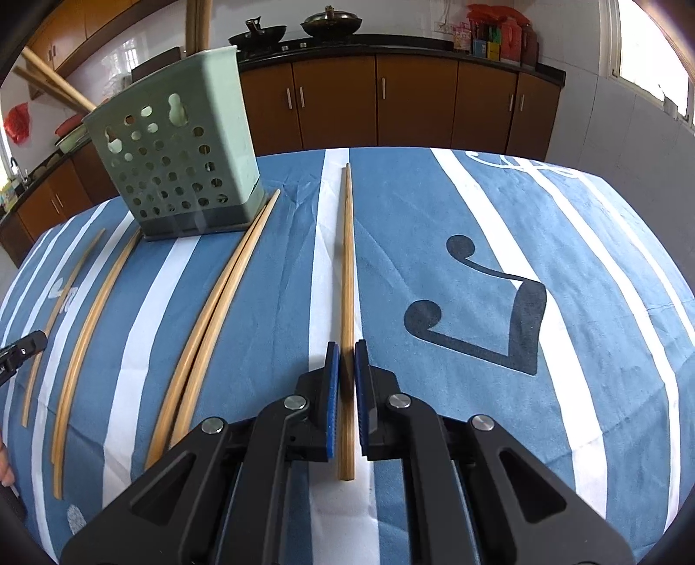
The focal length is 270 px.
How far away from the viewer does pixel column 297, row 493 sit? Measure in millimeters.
The camera is separated from pixel column 297, row 493 by 87 millimetres.
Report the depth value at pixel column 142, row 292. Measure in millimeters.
The distance between the lens and pixel column 142, row 292 is 164 millimetres.
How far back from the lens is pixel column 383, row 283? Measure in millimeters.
In this image, the depth of pixel column 383, row 283 is roughly 160 millimetres.
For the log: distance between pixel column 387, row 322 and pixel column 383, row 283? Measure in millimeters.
The distance of pixel column 387, row 322 from pixel column 383, row 283 is about 28 millimetres.
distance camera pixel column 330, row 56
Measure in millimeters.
Looking through the camera, pixel column 330, row 56 is about 858 millimetres away.
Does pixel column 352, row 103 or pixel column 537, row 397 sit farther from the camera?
Looking at pixel column 352, row 103 and pixel column 537, row 397, the one further back is pixel column 352, row 103.
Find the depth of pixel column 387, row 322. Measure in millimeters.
In camera coordinates, pixel column 387, row 322 has a depth of 142 millimetres.
